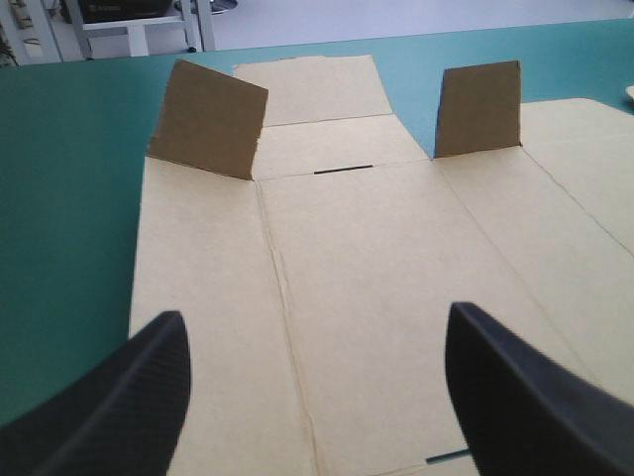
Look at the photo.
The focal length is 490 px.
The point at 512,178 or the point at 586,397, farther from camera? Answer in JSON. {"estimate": "point at 512,178"}
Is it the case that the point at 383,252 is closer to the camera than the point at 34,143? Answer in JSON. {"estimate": true}
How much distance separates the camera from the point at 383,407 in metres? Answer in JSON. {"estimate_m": 0.292}
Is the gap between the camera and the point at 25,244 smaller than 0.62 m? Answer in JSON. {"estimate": true}
